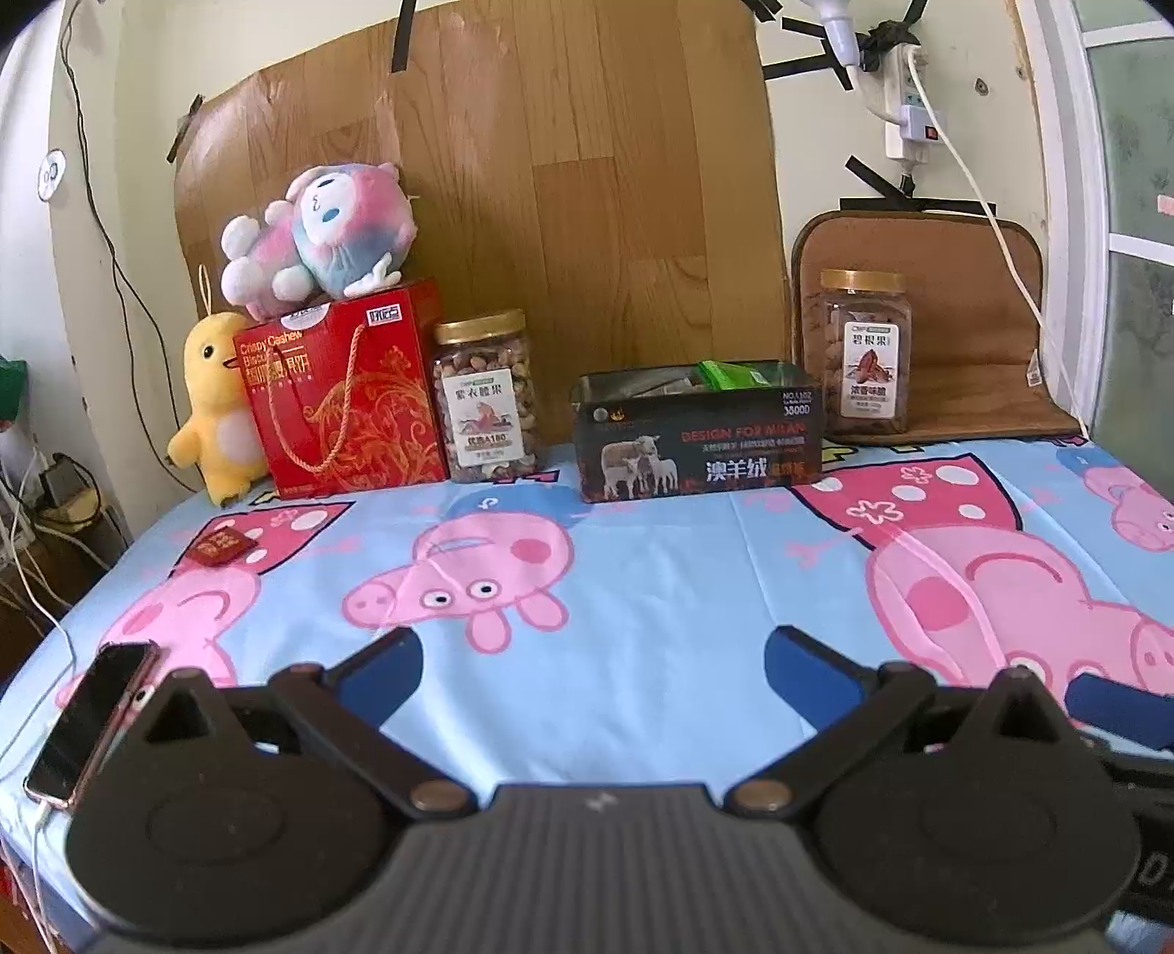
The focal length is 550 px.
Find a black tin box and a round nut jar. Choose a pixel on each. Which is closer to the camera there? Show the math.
Black tin box: at (698, 448), depth ≈ 41.0 cm
Round nut jar: at (486, 401), depth ≈ 46.8 cm
Depths: 41.0 < 46.8
Closer: black tin box
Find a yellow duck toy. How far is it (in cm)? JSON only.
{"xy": [213, 412], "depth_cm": 47.8}
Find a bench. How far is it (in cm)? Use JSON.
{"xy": [661, 588], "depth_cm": 32.0}
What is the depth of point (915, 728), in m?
0.07
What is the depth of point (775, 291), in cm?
54.6
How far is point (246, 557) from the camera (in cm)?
40.5
